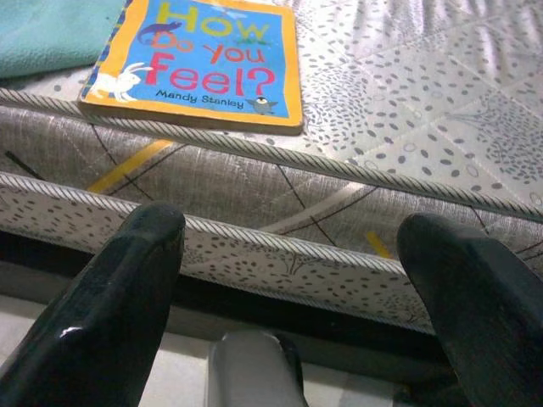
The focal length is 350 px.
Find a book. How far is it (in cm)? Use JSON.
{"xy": [212, 64], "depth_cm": 30.9}
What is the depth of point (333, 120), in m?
0.293
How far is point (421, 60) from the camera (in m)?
0.355
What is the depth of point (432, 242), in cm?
8.6
